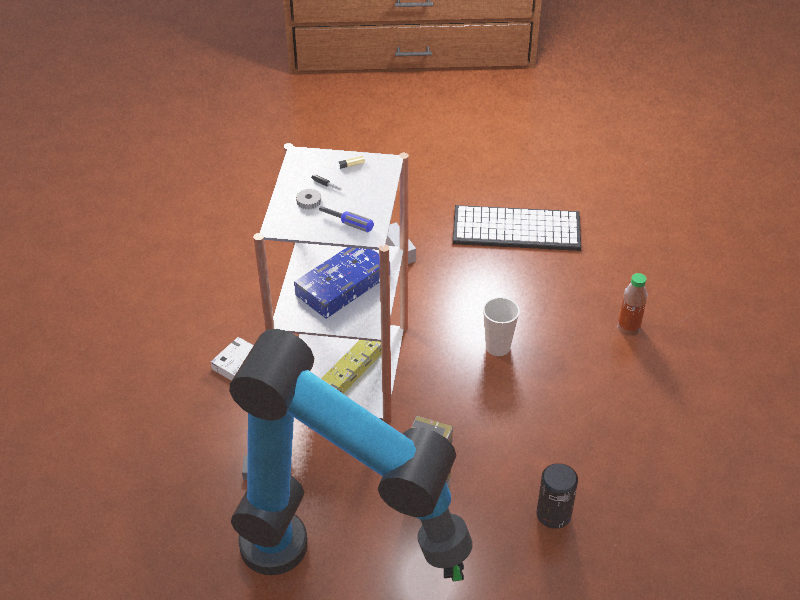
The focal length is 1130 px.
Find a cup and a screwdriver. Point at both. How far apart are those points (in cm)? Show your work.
Cup: pixel (499, 324), depth ≈ 233.1 cm
Screwdriver: pixel (351, 219), depth ≈ 197.5 cm
Difference across the image ≈ 34.8 cm
Depth difference = 233.1 - 197.5 = 35.6 cm
Straight-line distance = √(difference across the image² + depth difference²) = √(34.8² + 35.6²) = 49.8 cm
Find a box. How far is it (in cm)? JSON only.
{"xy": [339, 280], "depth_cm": 217.9}
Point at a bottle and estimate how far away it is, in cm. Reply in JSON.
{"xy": [633, 306], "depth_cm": 239.4}
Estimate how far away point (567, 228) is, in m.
2.678
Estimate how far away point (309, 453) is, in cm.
223.7
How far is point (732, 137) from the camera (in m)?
2.952
